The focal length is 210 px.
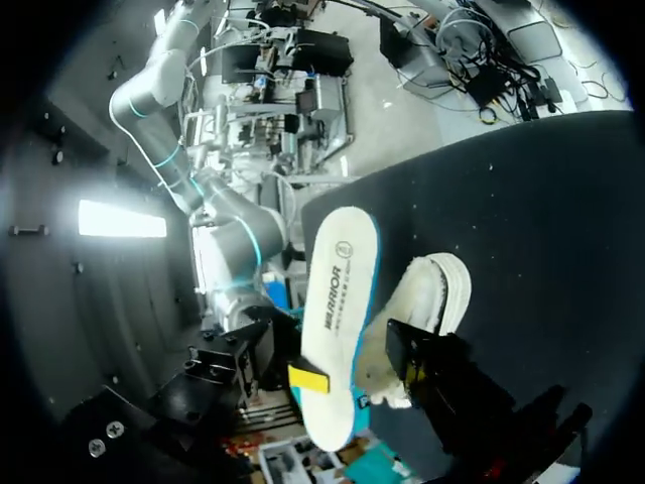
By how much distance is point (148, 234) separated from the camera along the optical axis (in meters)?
2.108

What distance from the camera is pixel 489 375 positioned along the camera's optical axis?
16.6cm

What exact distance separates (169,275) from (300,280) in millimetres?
3901

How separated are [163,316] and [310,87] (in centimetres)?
450.7

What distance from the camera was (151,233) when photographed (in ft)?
7.229

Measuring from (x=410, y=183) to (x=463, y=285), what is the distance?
0.159 meters

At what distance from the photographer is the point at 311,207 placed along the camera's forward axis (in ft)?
2.251

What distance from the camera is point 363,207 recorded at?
0.403 m

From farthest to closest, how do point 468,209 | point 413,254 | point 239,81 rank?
point 239,81
point 413,254
point 468,209

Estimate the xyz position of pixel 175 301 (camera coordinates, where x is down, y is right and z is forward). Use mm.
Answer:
(1202, -3408, 3758)

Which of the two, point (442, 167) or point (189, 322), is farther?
point (189, 322)

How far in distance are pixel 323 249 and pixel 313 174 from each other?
2645mm

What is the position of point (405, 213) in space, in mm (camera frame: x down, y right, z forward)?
(-51, 114, 298)

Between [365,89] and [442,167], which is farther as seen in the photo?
[365,89]

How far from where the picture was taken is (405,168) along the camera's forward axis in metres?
0.282

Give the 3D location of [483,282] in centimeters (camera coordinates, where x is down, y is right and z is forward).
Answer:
(3.8, 17.0, 18.8)

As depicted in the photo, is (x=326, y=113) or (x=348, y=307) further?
(x=326, y=113)

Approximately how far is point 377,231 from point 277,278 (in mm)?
1597

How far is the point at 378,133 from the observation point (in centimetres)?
139.1

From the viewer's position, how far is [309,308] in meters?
0.181

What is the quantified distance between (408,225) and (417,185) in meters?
0.061

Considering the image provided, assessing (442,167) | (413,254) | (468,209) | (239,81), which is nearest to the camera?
(468,209)

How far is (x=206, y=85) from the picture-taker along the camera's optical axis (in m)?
3.446
